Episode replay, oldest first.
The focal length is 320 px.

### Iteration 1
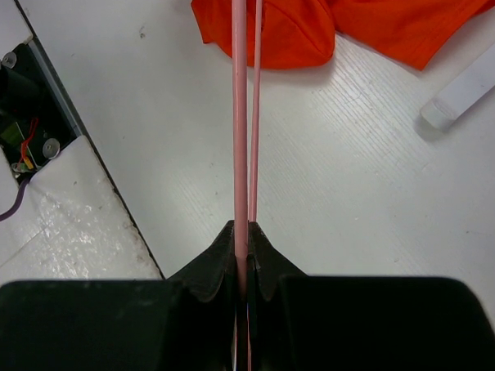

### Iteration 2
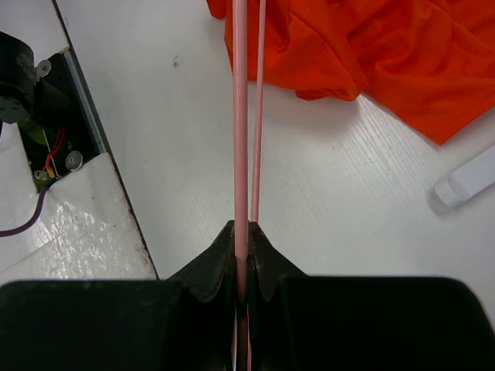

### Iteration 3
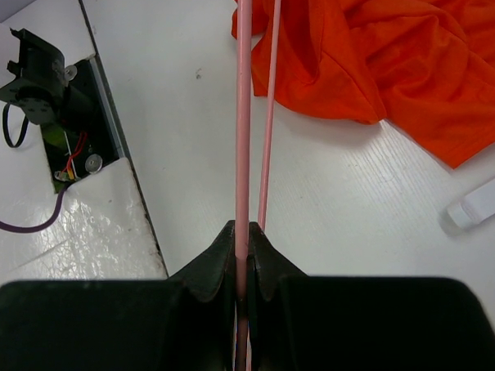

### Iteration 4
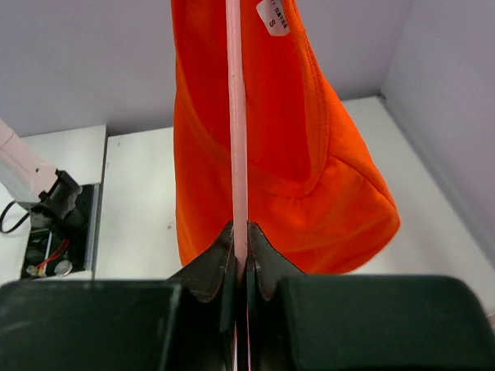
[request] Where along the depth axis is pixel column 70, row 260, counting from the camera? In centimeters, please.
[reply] 58.6 centimeters
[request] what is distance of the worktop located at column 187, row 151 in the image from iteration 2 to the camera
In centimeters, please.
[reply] 42.0 centimeters
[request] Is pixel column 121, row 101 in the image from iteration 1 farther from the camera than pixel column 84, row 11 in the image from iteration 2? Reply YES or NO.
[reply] NO
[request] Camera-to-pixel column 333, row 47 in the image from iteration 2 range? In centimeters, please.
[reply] 29.9 centimeters
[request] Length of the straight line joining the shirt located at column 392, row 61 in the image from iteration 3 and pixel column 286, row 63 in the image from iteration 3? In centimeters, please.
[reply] 12.6 centimeters
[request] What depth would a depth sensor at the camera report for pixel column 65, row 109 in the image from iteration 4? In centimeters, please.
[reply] 74.1 centimeters
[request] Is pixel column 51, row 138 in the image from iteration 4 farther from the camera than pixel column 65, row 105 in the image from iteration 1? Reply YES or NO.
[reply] YES
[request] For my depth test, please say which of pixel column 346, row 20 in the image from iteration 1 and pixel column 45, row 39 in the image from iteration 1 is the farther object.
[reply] Pixel column 45, row 39 in the image from iteration 1
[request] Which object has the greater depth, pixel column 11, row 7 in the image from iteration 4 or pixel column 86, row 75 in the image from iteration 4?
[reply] Pixel column 86, row 75 in the image from iteration 4
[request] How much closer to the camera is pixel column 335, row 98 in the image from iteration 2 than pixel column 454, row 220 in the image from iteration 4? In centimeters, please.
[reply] 24.6 centimeters
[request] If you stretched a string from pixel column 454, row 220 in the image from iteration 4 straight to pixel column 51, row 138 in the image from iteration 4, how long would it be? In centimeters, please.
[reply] 91.6 centimeters
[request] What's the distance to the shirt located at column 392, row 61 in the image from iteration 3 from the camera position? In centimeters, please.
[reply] 37.7 centimeters
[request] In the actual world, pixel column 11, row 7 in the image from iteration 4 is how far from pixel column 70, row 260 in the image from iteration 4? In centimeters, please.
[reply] 46.6 centimeters
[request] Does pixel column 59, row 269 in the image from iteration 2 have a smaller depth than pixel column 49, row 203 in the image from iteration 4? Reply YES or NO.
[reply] YES
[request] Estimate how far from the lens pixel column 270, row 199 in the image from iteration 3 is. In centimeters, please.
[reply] 40.0 centimeters
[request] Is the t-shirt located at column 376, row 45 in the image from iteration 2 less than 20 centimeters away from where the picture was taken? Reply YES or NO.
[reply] NO
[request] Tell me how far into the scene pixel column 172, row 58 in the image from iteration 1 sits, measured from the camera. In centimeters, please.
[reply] 41.3 centimeters
